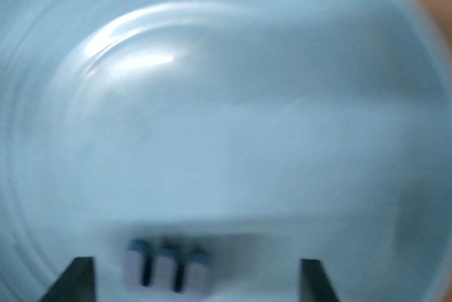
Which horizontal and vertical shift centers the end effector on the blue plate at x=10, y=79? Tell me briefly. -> The offset is 7.5 centimetres to the left and 8.1 centimetres up.
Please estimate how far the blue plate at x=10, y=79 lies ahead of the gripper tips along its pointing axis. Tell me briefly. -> Approximately 1.3 centimetres.
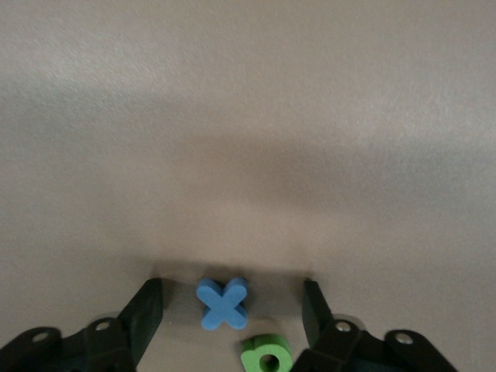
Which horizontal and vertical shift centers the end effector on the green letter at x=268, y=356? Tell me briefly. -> The offset is 2.0 centimetres to the right and 2.5 centimetres down.
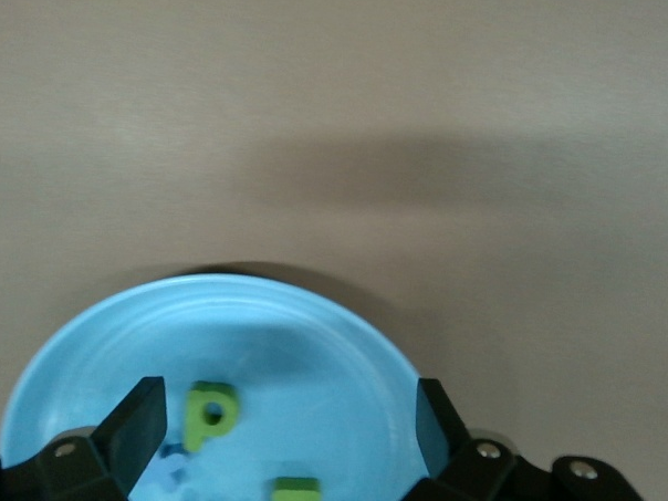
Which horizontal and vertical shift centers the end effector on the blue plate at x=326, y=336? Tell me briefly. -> The offset is 1.4 centimetres to the right and 1.5 centimetres up.
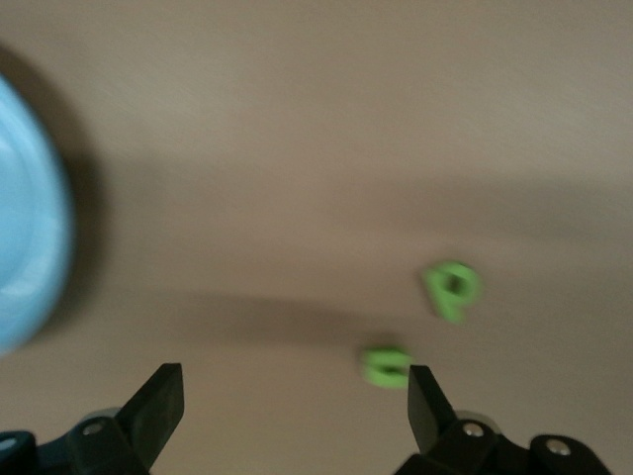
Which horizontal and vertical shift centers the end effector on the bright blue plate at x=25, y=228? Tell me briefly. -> The offset is 16.4 centimetres to the left and 6.5 centimetres up.
